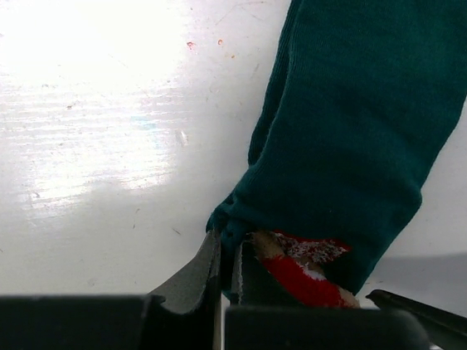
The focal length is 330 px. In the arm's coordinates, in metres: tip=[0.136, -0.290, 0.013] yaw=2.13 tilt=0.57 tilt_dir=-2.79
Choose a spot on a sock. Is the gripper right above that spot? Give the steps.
Sock: at (382, 72)
Going straight down, the gripper lands at: (231, 231)
Offset right in the image ≈ 0.061 m
Offset up in the image ≈ 0.073 m
Image right, in the arm's axes = (cos(yaw), sin(yaw)) = (cos(2.13), sin(2.13)) = (-0.531, 0.848)
Image up, in the arm's axes = (-sin(yaw), cos(yaw)) = (-0.848, -0.531)
Move = offset right × image right + offset up × image up = 0.061 × (-0.531, 0.848) + 0.073 × (-0.848, -0.531) = (-0.094, 0.013) m
Goal = tip + move = (0.136, -0.290) + (-0.094, 0.013) = (0.042, -0.277) m
Length of the move = √((-0.094)² + 0.013²) = 0.095 m
Lined up (within 0.02 m)? 0.095 ≥ 0.02, so no
